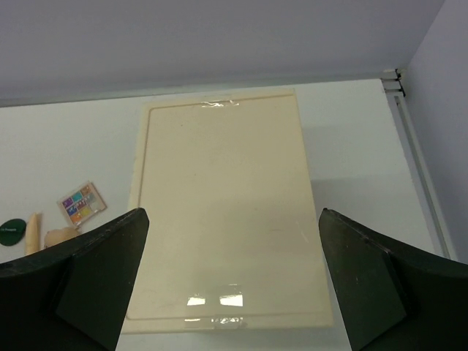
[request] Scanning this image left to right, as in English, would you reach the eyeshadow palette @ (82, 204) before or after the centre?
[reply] before
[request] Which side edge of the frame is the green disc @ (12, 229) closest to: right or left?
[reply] left
